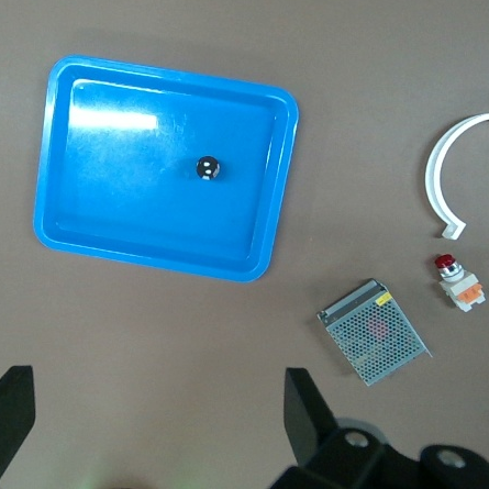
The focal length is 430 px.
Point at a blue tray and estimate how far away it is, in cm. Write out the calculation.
Pixel: (130, 129)
Edge pixels: (42, 148), (283, 188)
Apparent size = √((283 - 42)² + (188 - 148)²) = 244 px
Actual size ≈ 33.3 cm
Distance = focal length · actual size / apparent size = 430 · 33.3 / 244 = 58.7 cm
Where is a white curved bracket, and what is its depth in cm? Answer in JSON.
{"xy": [432, 178], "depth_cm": 57.3}
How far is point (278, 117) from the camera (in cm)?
57.3
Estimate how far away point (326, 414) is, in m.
0.118
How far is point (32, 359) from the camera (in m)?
0.659
